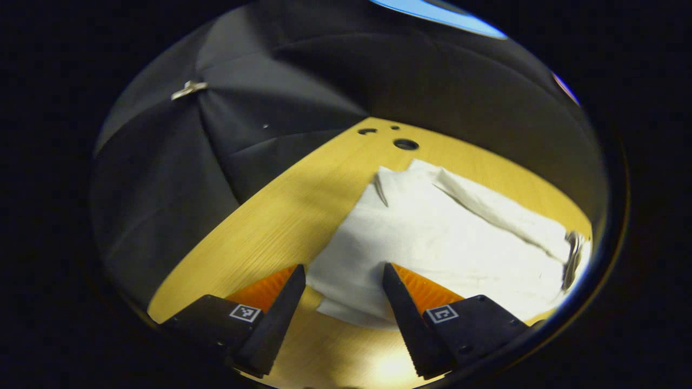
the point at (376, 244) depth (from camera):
16.0 centimeters
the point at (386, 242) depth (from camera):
16.0 centimeters
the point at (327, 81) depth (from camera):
35.7 centimeters
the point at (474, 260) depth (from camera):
13.2 centimeters
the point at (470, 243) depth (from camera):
14.7 centimeters
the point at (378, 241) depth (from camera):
16.2 centimeters
